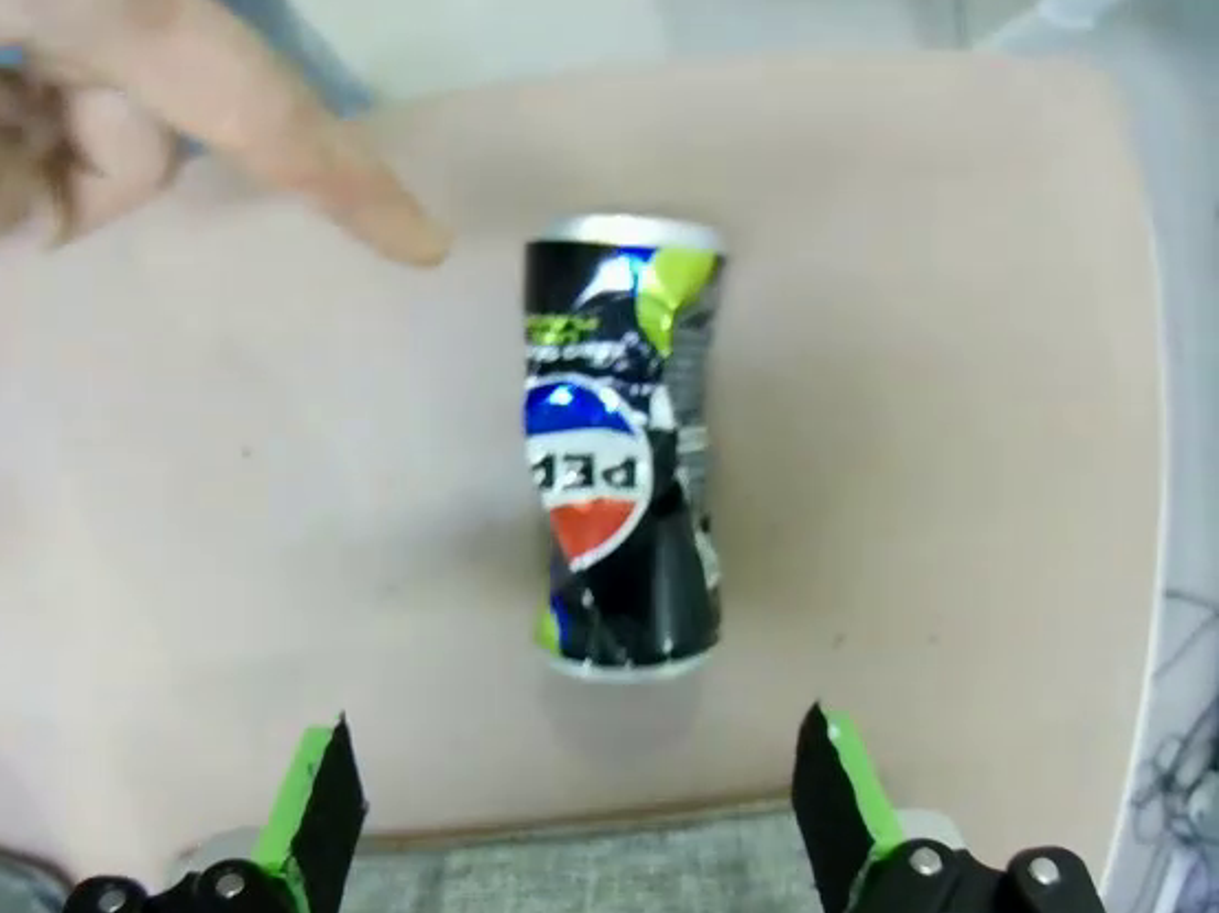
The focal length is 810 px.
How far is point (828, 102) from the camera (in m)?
0.199
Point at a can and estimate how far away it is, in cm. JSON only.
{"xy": [619, 287], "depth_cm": 17.3}
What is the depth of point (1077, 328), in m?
0.203
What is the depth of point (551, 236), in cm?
17.9
